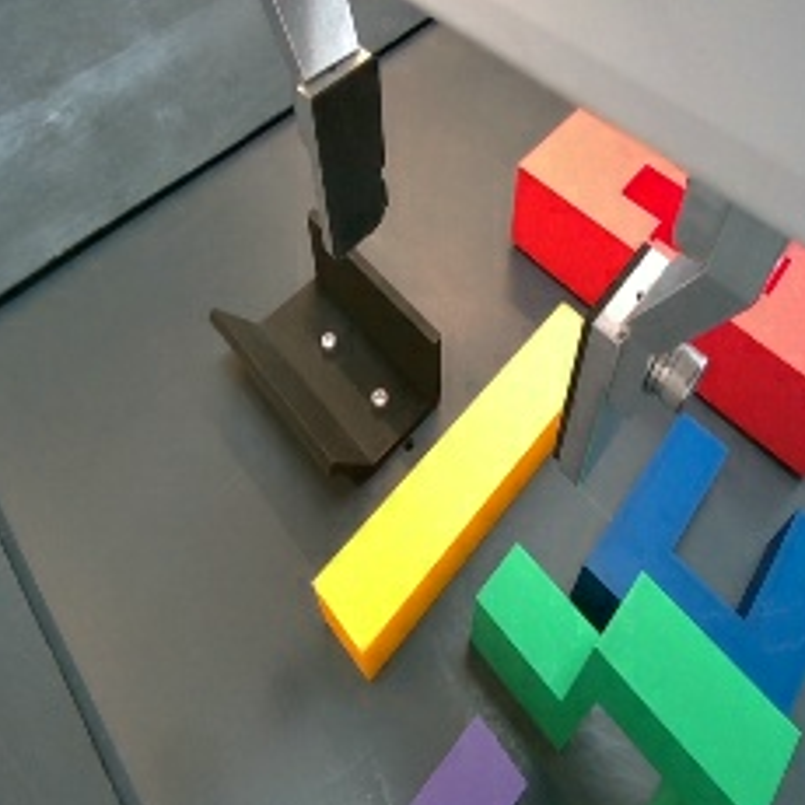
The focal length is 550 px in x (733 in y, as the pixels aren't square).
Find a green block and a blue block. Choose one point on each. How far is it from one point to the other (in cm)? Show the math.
Green block: pixel (526, 628), depth ≈ 24.7 cm
Blue block: pixel (775, 635), depth ≈ 26.1 cm
Offset across the image ≈ 12.3 cm
Depth offset = 26.1 − 24.7 = 1.4 cm
Straight-line distance = √(offset across the image² + depth offset²) = √(12.3² + 1.4²) = 12.4 cm
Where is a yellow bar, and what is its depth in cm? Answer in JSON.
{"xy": [411, 547], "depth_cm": 27.2}
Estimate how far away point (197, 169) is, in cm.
45.7
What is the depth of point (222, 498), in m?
0.326
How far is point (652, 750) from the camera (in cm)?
19.1
